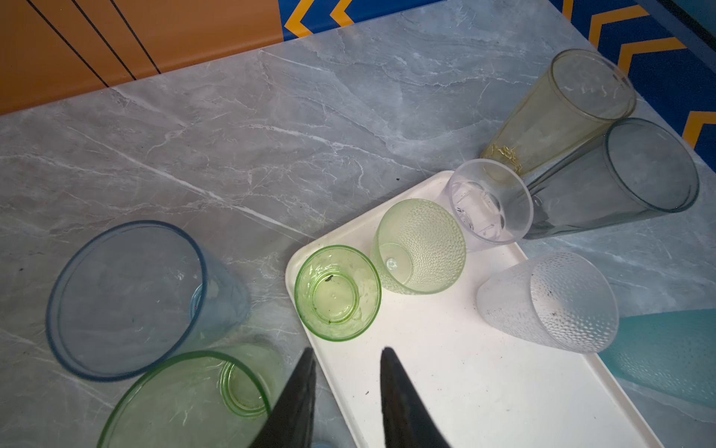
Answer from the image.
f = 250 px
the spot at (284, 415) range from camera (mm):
64
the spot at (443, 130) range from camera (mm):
381
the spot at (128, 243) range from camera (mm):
162
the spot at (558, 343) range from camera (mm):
194
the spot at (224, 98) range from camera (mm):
363
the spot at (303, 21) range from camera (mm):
427
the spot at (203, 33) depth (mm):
375
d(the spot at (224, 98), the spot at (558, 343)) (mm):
458
